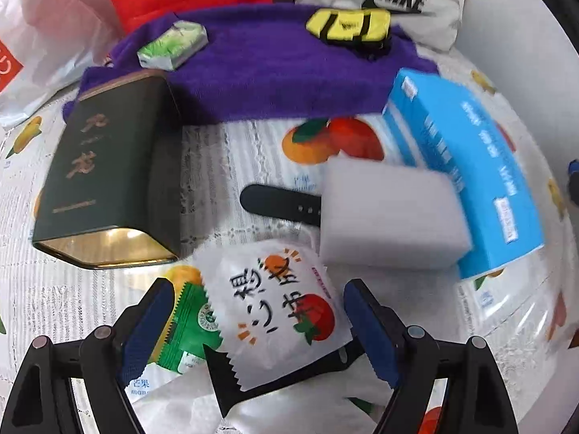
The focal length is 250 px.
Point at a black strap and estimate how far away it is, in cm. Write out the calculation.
Location: (262, 200)
Edges: (278, 218), (284, 188)
Span in pixels = sqrt((284 - 278)**2 + (218 - 188)**2) = 31 px
Actual span ~ 2.1 cm
Distance from the camera = focal length * actual span / span in pixels = 250 * 2.1 / 31 = 16.9 cm
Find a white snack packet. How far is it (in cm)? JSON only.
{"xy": [279, 314], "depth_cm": 9.6}
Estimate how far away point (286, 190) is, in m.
0.161
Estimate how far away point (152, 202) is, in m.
0.111
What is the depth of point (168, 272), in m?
0.144
